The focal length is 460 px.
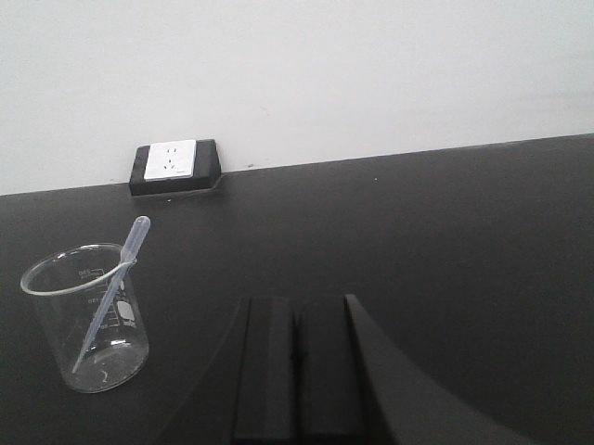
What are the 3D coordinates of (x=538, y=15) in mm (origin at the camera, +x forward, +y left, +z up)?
(762, -396, 318)

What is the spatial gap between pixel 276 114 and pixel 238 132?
3.10 inches

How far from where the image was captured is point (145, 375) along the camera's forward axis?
365mm

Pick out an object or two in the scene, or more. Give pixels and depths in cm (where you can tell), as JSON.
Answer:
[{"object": "beaker", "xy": [86, 314]}, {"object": "socket", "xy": [174, 165], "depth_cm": 81.1}]

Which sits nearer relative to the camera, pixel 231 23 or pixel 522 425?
pixel 522 425

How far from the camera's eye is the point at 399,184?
70.2 centimetres

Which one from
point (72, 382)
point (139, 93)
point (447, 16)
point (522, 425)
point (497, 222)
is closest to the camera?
point (522, 425)

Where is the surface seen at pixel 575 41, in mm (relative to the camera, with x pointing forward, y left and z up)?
(775, -466, 281)

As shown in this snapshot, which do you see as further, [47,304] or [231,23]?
[231,23]

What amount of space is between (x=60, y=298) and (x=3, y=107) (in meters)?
0.69

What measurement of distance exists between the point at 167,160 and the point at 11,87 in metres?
0.31

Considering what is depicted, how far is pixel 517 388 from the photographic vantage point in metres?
0.31

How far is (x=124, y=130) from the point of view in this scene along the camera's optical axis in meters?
0.86

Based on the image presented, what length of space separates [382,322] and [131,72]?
0.65m

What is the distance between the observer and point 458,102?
2.687 ft

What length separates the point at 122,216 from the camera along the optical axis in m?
0.72

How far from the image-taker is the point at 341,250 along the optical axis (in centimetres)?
52.8

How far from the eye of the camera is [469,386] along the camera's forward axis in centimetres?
31.9
